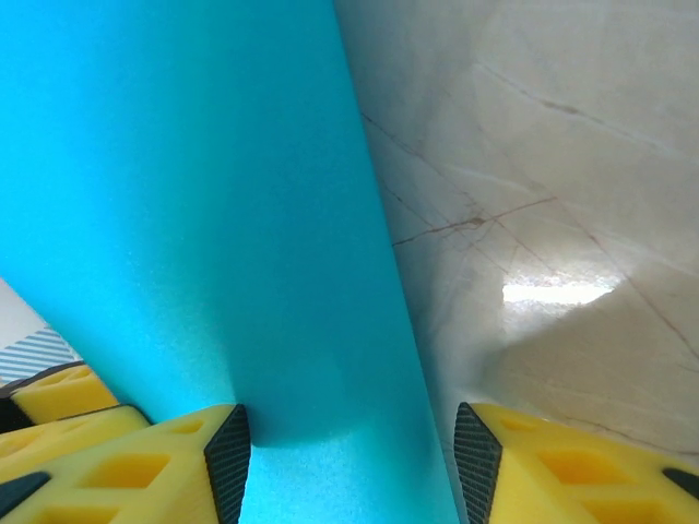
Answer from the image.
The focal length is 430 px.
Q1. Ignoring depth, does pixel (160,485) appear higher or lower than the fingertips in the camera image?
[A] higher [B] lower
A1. [B]

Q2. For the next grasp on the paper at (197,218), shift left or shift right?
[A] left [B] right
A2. [A]

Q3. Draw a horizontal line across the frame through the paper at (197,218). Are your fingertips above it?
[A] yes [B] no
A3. [B]

